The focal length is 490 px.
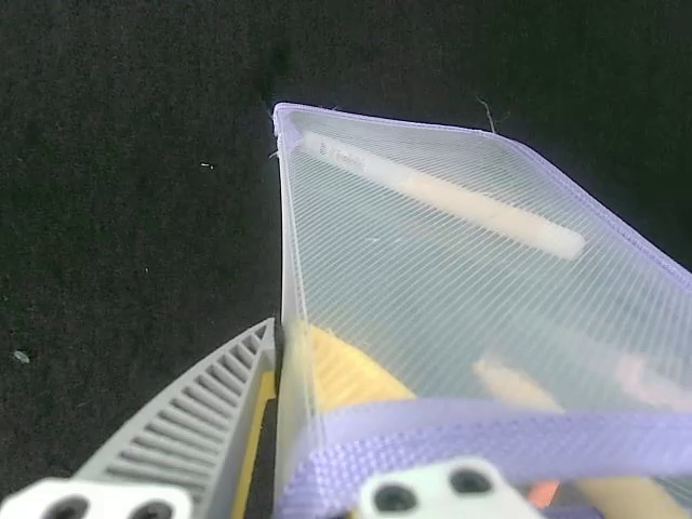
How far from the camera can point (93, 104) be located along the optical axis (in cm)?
23.7

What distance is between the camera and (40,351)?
247mm

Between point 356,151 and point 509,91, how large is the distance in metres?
0.091

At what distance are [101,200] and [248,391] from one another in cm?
17.7

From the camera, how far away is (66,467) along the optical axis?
256mm

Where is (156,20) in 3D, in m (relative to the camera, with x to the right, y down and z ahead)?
(-0.085, -0.111, 0.235)

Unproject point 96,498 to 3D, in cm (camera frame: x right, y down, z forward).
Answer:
(-3.4, 3.6, 7.1)

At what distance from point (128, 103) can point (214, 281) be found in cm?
9.6

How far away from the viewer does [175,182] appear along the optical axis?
24.6 centimetres

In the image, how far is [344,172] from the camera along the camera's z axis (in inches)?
9.07

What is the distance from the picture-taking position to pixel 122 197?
0.802 ft

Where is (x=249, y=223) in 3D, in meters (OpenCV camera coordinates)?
(-0.044, -0.015, 0.252)

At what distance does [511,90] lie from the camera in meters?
0.253

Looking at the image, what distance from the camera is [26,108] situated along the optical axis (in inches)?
9.22

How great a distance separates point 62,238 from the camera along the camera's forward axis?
243 millimetres

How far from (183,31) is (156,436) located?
20.5 cm

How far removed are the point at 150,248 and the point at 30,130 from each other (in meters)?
0.078

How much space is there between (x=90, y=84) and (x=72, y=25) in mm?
28
